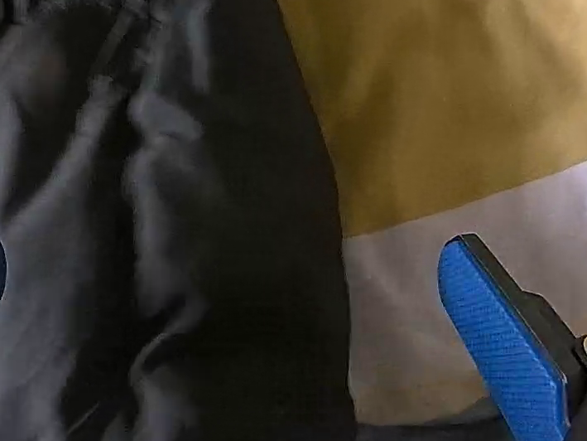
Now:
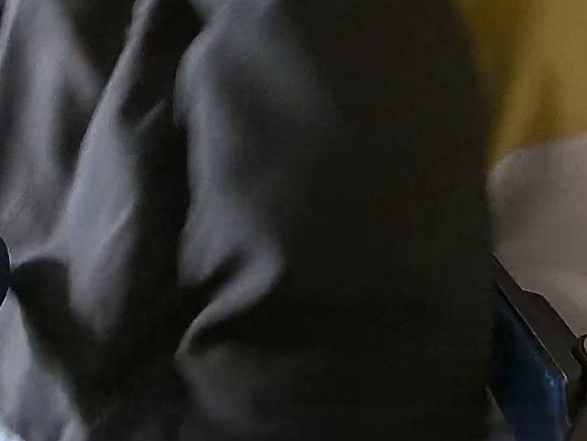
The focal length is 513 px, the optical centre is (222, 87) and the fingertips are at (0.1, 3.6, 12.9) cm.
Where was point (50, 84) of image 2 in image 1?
[4, 174]
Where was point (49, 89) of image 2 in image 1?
[2, 178]
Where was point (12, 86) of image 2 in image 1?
out of view
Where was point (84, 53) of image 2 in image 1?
[30, 150]
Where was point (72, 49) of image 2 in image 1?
[21, 147]
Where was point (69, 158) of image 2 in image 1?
[26, 233]
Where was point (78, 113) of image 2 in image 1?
[28, 198]
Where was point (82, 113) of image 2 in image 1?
[32, 199]
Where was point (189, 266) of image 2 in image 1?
[140, 306]
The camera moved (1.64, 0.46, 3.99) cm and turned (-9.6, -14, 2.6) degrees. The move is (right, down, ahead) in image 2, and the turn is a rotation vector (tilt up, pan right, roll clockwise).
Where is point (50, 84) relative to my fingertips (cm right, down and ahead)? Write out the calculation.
Match in image 1: (4, 174)
Lens distortion: too large to triangulate
Depth ≈ 13.3 cm
Right of the camera = (x − centre x) × depth ÷ focal length = (50 − 222) × 13.3 ÷ 513 = -4.5 cm
Down from the camera = (y − centre y) × depth ÷ focal length = (84 − 87) × 13.3 ÷ 513 = -0.1 cm
Offset = (right, down, depth) − fingertips = (-4.5, -0.1, 13.3) − (0.1, 3.6, 12.9) = (-4.6, -3.7, 0.4) cm
Between the fingers? no
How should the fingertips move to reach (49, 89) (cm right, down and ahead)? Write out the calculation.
Match in image 1: (2, 178)
Lens distortion: too large to triangulate
Depth ≈ 13.3 cm
Right of the camera ≈ -4.7 cm
Down from the camera ≈ 0.1 cm
Offset = (right, down, depth) − fingertips = (-4.7, 0.1, 13.3) − (0.1, 3.6, 12.9) = (-4.8, -3.5, 0.4) cm
Between the fingers? no
